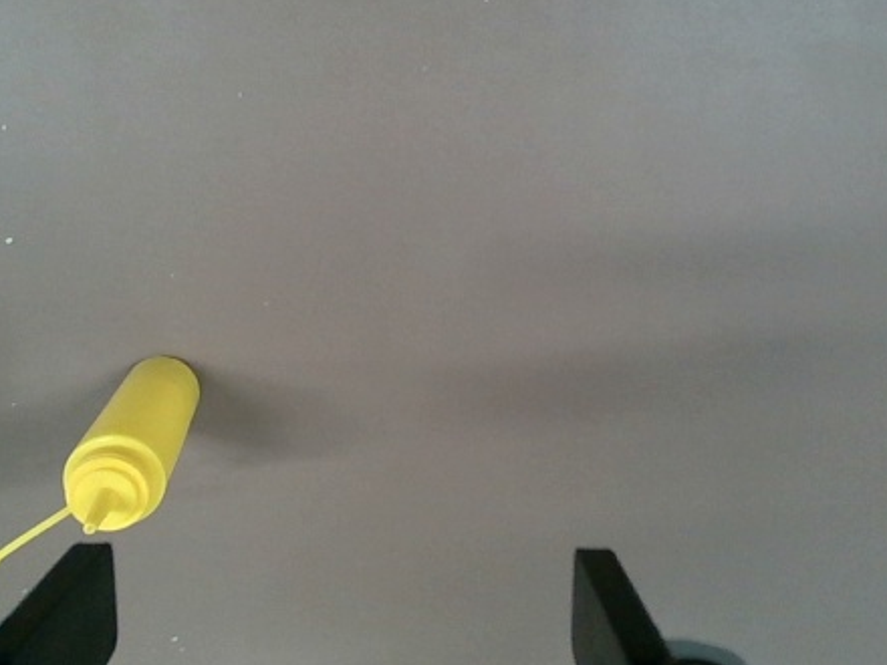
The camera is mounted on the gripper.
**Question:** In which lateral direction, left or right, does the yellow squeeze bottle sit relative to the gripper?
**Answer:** Left.

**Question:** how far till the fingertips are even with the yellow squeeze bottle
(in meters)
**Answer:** 0.196 metres.

